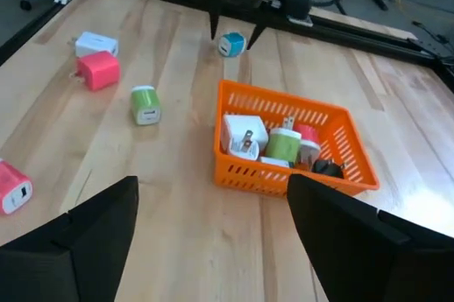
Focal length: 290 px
Q1. Left of the end effector or right of it, where's the orange basket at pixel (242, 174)?
A1. Right

Q2. Going 32 cm along the direction the fingers point: short of the orange basket still?
A2. No

